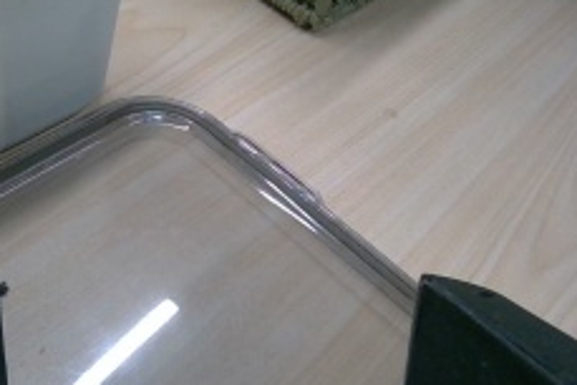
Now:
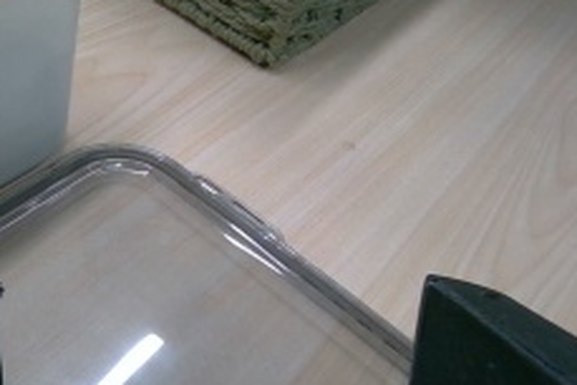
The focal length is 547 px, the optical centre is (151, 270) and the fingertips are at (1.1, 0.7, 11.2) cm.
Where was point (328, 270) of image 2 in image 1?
[367, 235]
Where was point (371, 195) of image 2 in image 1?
[413, 163]
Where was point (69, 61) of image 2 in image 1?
[116, 4]
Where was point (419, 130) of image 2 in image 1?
[463, 101]
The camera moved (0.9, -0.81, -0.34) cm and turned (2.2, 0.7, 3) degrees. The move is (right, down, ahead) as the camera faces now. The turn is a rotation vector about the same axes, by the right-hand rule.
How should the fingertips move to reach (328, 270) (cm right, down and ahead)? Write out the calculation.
Match in image 1: (367, 235)
Lens distortion: small
With the camera's turn undone = (367, 235) rotated by (-2.2, -0.7, -3) degrees = (357, 245)
Parallax in x = 357 - 328 = 29 px
Pixels from centre = 357 - 151 = 206 px
Depth = (focal length * move right - pixels from centre * move ahead) / parallax = (547 * 0.9 - 206 * (-0.34)) / 29 = (492.3 - (-70.04)) / 29 = 562.34 / 29 = 19.4 cm
Right of the camera = (x - centre x) * depth / focal length = (328 - 151) * 19.4 / 547 = 6.3 cm
Down from the camera = (y - centre y) * depth / focal length = (270 - 270) * 19.4 / 547 = 0.0 cm
From the fingertips = (right, down, depth) - fingertips = (6.3, 0.0, 19.4) - (1.1, 0.7, 11.2) = (5.2, -0.7, 8.2) cm
Would closing now pinch that exact spot? no
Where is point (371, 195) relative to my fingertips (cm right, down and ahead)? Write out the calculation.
Match in image 1: (413, 163)
Lens distortion: small
With the camera's turn undone = (413, 163) rotated by (-2.2, -0.7, -3) degrees = (398, 172)
Parallax in x = 398 - 371 = 27 px
Pixels from centre = 398 - 151 = 247 px
Depth = (focal length * move right - pixels from centre * move ahead) / parallax = (547 * 0.9 - 247 * (-0.34)) / 27 = (492.3 - (-83.98)) / 27 = 576.28 / 27 = 21.3 cm
Right of the camera = (x - centre x) * depth / focal length = (371 - 151) * 21.3 / 547 = 8.6 cm
Down from the camera = (y - centre y) * depth / focal length = (195 - 270) * 21.3 / 547 = -2.9 cm
From the fingertips = (right, down, depth) - fingertips = (8.6, -2.9, 21.3) - (1.1, 0.7, 11.2) = (7.5, -3.6, 10.1) cm
Would closing now pinch that exact spot? no
